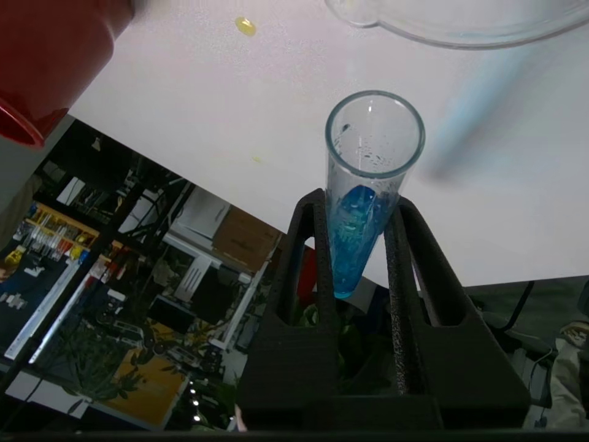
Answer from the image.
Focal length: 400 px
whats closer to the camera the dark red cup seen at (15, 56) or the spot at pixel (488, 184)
the dark red cup seen at (15, 56)
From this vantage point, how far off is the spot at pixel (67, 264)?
about 239.5 centimetres
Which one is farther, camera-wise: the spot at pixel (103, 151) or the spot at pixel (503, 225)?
the spot at pixel (103, 151)
